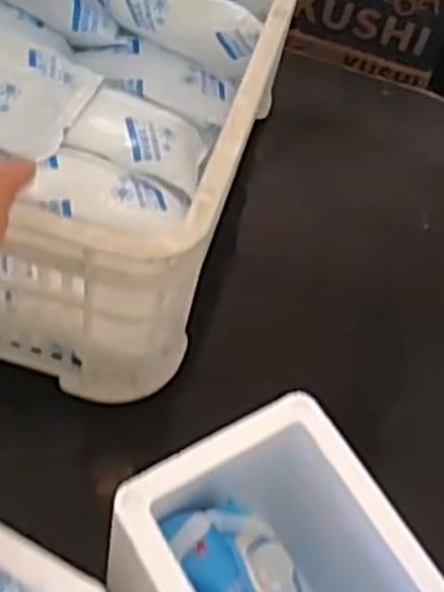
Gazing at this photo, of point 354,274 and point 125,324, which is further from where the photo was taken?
point 354,274

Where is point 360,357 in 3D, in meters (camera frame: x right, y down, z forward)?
(0.108, 0.047, 0.642)

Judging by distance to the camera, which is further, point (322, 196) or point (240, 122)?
point (322, 196)

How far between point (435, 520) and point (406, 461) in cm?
4.4

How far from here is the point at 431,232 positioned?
2.412 feet

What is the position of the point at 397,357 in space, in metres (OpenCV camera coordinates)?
(0.138, 0.047, 0.649)

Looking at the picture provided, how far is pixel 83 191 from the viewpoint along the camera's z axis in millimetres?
575

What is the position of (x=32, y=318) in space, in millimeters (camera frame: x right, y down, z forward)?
(-124, 14, 547)

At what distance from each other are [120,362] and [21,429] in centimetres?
8.5

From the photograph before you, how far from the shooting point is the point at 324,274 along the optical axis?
0.676 metres

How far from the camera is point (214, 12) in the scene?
61.7 cm

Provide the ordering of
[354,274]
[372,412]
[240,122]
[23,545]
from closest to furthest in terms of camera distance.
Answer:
[23,545] → [240,122] → [372,412] → [354,274]

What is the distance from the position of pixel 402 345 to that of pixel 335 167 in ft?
0.630

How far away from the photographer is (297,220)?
0.705 meters

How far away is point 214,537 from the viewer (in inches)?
17.43

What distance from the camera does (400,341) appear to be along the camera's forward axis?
2.158 ft

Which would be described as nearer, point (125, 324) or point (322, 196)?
point (125, 324)

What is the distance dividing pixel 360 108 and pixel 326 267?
0.216m

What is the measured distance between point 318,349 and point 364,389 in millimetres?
46

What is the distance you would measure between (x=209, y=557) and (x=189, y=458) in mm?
51

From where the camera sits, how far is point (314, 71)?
2.716 ft

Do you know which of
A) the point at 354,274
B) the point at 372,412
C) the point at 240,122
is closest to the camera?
the point at 240,122

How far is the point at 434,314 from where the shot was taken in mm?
676
